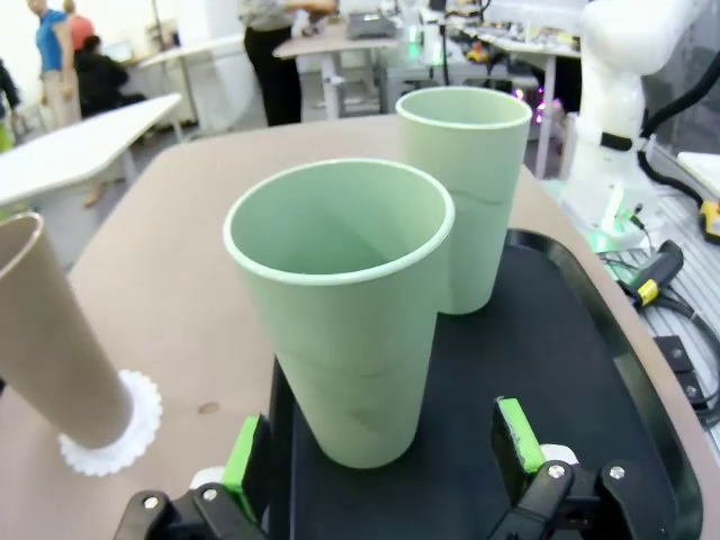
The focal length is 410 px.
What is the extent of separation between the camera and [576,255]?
36.5 cm

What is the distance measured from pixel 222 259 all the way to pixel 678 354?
56.0cm

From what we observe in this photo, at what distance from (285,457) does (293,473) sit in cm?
1.1

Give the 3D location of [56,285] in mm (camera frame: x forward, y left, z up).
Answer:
(189, 171, -5)

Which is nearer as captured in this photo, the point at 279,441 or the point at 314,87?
the point at 279,441

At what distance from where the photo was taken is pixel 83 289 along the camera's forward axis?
1.282 feet

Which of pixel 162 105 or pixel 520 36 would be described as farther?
pixel 520 36

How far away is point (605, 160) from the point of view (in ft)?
1.819

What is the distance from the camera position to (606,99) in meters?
0.508

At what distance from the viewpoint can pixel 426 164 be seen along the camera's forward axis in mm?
239

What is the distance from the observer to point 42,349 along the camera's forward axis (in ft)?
0.583

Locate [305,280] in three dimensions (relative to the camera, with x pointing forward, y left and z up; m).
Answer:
(0.121, 0.016, -0.001)

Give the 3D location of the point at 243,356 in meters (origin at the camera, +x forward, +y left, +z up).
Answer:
(0.306, 0.089, -0.061)

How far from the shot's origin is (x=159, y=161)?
657mm

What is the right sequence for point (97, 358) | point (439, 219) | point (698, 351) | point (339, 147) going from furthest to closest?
point (339, 147)
point (698, 351)
point (97, 358)
point (439, 219)

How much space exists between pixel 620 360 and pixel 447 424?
0.474 feet

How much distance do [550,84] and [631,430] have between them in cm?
214.3

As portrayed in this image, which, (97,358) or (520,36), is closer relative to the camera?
(97,358)

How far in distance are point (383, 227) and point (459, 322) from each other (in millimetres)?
147

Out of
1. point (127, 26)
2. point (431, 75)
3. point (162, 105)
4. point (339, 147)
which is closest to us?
point (339, 147)

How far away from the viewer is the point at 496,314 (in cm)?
31.6

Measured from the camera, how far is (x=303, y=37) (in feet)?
6.691

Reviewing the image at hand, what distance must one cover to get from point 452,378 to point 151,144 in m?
3.920
